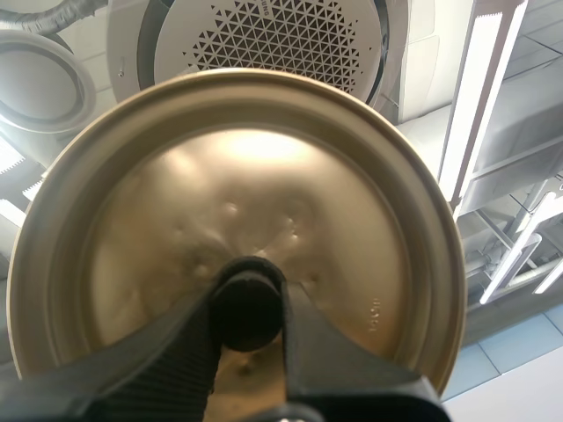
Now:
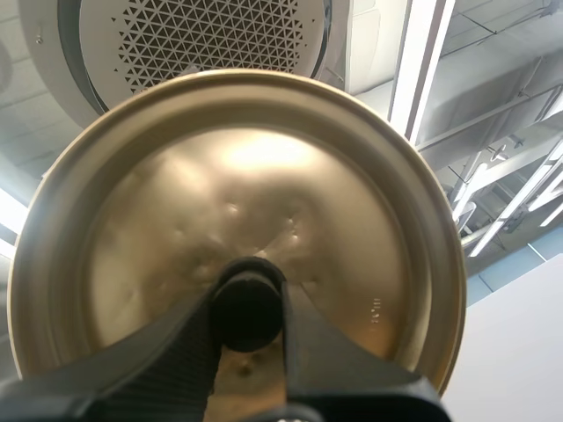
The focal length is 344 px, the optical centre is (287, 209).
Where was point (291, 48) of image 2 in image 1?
[347, 75]
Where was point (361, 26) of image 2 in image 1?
[419, 52]
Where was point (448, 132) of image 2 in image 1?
[510, 158]
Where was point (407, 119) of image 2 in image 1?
[465, 144]
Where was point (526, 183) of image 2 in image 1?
out of view
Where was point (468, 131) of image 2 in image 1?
[533, 157]
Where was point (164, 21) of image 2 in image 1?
[228, 53]
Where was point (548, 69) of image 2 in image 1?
out of view
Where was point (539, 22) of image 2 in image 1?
out of view
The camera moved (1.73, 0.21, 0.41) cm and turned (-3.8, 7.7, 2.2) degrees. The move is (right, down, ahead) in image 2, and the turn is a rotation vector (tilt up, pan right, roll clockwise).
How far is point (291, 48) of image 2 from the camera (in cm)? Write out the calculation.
Same point in image 1: (347, 75)
Lens distortion: small
Without the rotation = (347, 75) rotated by (3.8, -7.7, -2.2) degrees = (296, 49)
Disparity in x = 296 - 291 = 5 px, too small to triangulate
Depth ≈ 126.4 cm
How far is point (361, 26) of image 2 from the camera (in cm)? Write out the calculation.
Same point in image 1: (419, 52)
Lens distortion: small
Without the rotation = (419, 52) rotated by (3.8, -7.7, -2.2) degrees = (365, 27)
Disparity in x = 365 - 361 = 4 px, too small to triangulate
Depth ≈ 134.1 cm
